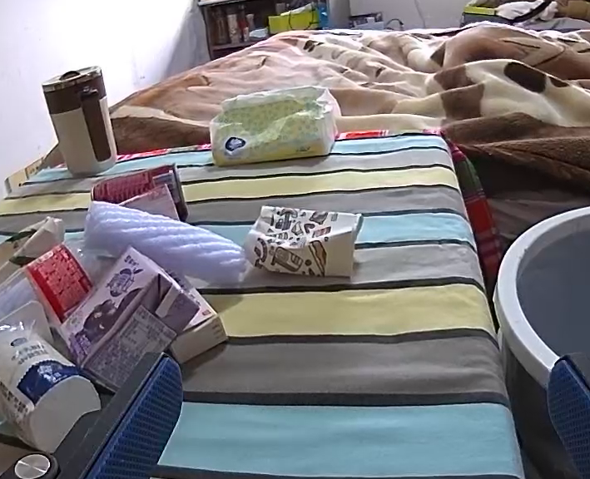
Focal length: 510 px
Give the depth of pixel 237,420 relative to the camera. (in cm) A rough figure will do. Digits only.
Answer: 25
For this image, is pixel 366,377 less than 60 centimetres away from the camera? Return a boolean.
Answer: true
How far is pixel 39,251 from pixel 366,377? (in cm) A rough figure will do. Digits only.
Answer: 30
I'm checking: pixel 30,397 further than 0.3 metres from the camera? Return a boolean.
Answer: false
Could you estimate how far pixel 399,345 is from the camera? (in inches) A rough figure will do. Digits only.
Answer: 11
